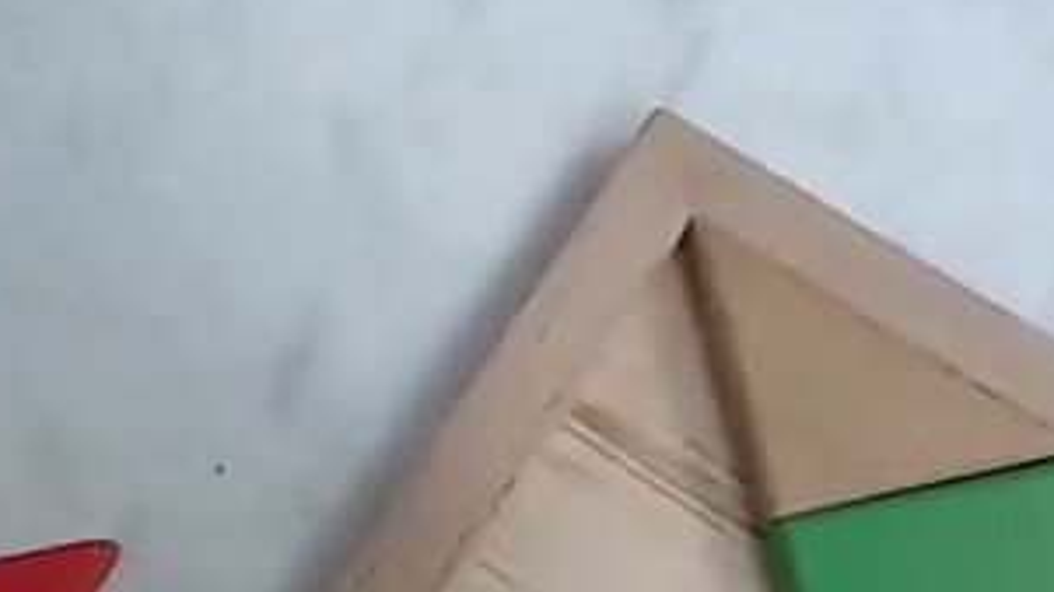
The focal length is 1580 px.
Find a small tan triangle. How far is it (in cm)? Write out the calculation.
Pixel: (845, 411)
Endpoints: (777, 517), (885, 333)
Size in the image = sqrt((885 - 777)**2 + (517 - 333)**2) = 213 px
Real size ~ 2.3 cm
Distance from the camera = focal length * real size / size in the image = 1580 * 2.3 / 213 = 17.1 cm
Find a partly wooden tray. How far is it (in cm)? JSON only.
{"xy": [579, 506], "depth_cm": 16.7}
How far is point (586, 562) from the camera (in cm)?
16.5
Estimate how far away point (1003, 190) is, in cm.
17.8
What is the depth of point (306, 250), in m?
0.174
